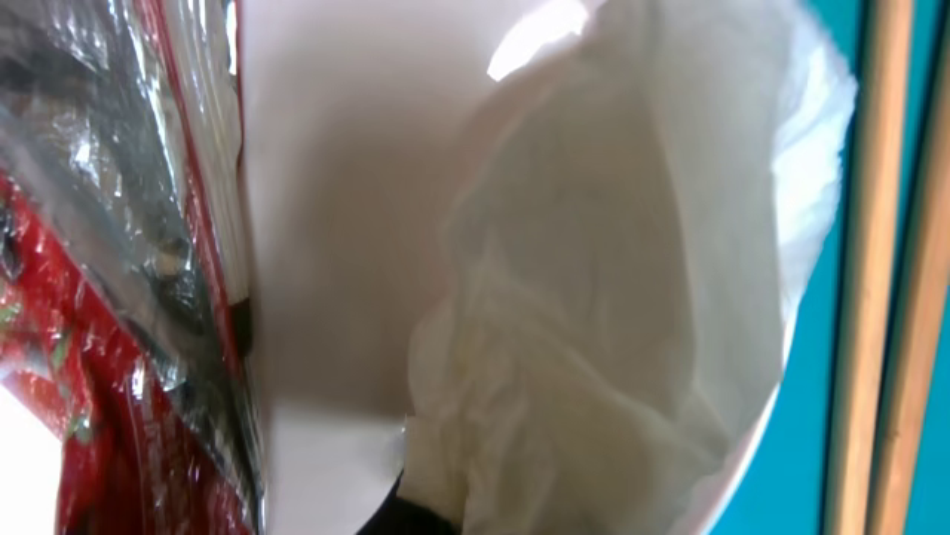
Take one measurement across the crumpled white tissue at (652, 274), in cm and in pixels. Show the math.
True size ≈ 8.3 cm
Edge pixels: (454, 209), (793, 320)
Size in the image = √((793 - 454)² + (320 - 209)²) = 357 px
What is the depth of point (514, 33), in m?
0.09
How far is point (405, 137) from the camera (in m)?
0.10
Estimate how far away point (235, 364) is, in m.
0.10
